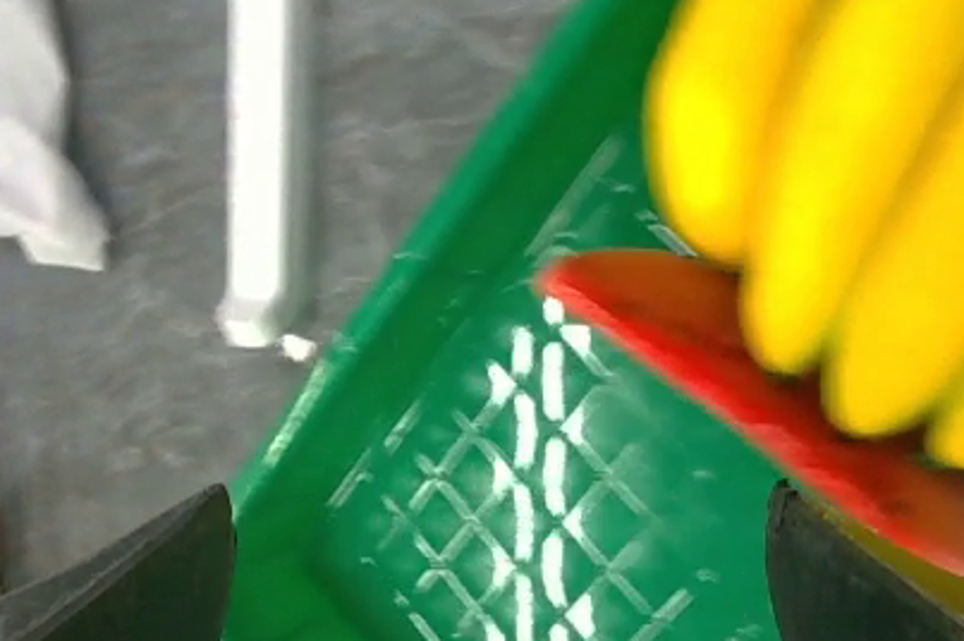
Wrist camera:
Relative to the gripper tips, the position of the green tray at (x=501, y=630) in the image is lower.
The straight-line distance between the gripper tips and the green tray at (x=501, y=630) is 0.252 m.
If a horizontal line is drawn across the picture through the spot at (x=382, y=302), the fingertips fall below it.
